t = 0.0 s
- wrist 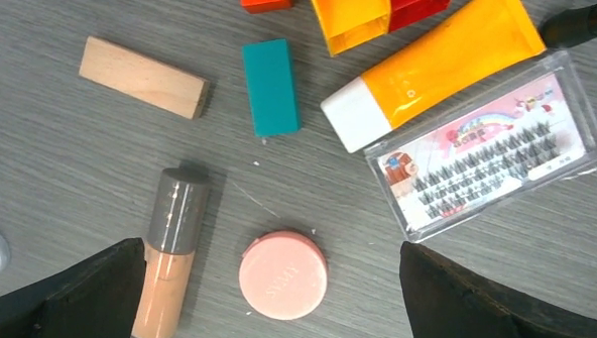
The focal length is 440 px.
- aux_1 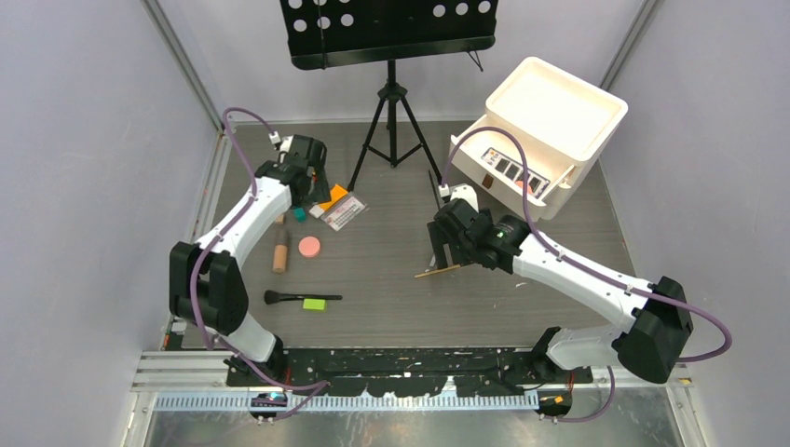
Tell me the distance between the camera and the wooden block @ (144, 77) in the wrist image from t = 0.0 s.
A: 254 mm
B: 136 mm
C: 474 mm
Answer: A
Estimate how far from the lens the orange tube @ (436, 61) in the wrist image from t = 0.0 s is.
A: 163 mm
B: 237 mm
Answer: B
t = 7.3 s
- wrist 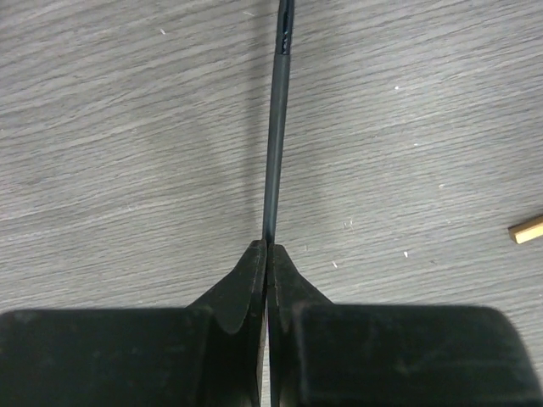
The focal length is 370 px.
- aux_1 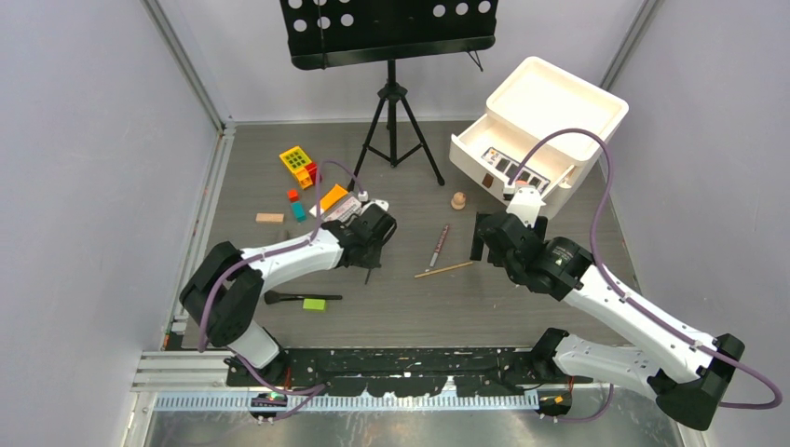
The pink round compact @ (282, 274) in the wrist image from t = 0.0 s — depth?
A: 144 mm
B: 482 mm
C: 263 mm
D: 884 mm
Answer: C
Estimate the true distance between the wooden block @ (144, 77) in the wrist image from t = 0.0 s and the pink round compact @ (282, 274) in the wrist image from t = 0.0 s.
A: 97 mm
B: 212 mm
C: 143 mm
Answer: C
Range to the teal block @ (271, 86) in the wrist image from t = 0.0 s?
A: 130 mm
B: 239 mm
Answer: B
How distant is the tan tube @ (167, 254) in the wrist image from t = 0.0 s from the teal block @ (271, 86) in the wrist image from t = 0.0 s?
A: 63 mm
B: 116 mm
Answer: B
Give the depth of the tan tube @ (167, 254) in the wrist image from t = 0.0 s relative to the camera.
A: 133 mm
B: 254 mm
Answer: B
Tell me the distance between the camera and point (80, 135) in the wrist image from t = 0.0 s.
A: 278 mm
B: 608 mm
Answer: A
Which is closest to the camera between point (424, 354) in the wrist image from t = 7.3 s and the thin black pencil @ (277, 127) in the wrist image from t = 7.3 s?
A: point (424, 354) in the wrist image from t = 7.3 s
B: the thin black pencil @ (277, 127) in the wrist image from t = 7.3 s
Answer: A
